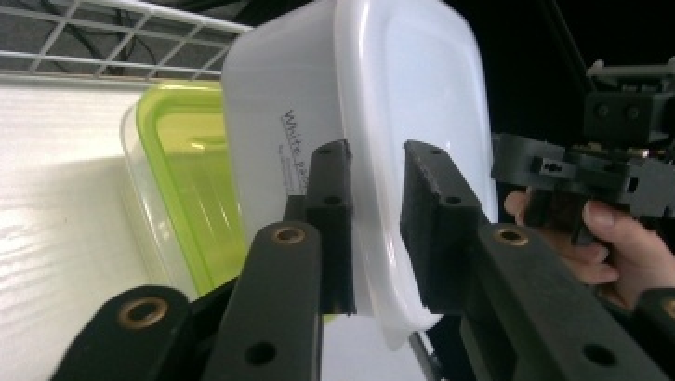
**Question:** Camera-wise, point <529, 277> or point <58, 220>, which is closer?
**Answer:** point <529, 277>

**Question:** I'd like the distance from the camera to point <93, 183>. (Unit: inches) Just the number.
**Answer:** 6.8

**Question:** Estimate the distance from the camera to point <32, 335>. (Unit: inches) Just the number.
**Answer:** 5.4

**Question:** Depth comparison between point <592, 140> and point <551, 171>: which is farther?
**Answer:** point <592, 140>

**Question:** what is distance of point <577, 166> to the camera
(Unit: inches) Just the number.
**Answer:** 8.1

